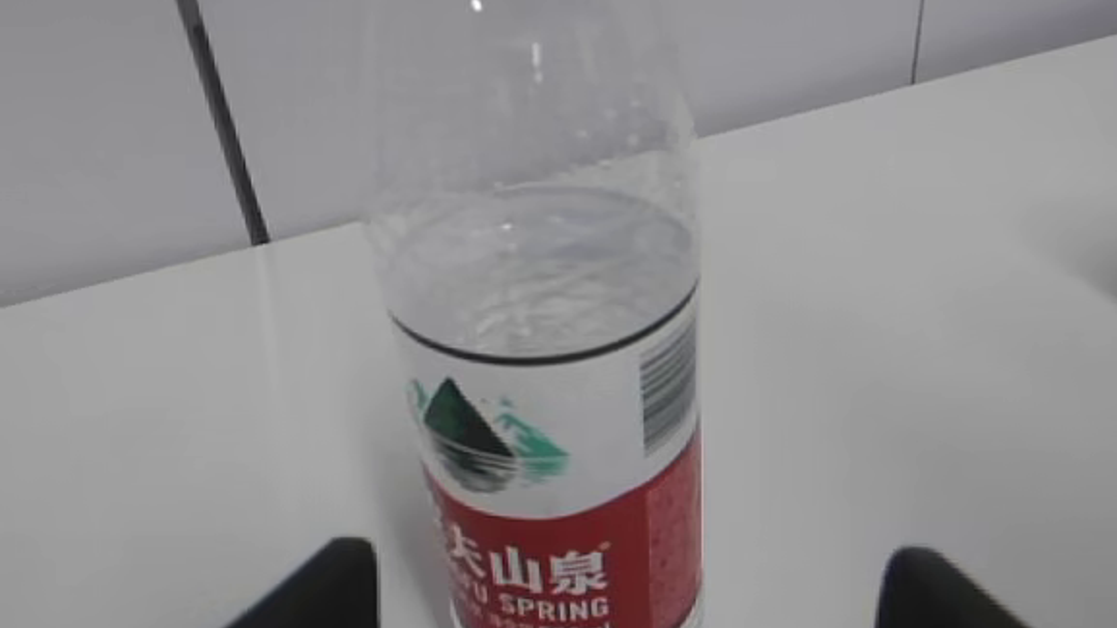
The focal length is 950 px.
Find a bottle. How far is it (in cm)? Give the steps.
Position in the image: (534, 213)
Edges: (395, 329), (695, 326)
Apparent size = √((695 − 395)² + (329 − 326)²) = 300 px
Actual size ≈ 5.3 cm
Distance = focal length × actual size ÷ apparent size = 950 × 5.3 ÷ 300 = 16.8 cm
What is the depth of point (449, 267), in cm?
15.8
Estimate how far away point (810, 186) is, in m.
0.462
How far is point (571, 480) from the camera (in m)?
0.171
